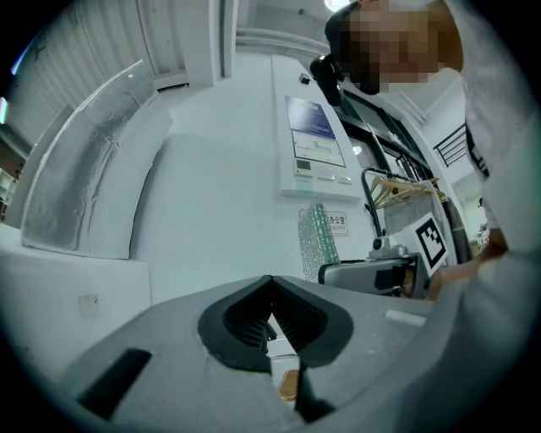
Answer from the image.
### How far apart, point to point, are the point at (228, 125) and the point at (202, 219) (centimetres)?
Approx. 55.8 cm.

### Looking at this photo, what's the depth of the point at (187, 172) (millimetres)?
Approx. 502 mm.

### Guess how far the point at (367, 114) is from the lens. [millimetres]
Approx. 1780 mm.

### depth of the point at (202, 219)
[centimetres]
Approx. 45.5 cm.

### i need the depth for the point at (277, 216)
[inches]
Approx. 20.2 in.

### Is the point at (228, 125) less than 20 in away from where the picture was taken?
Nope.

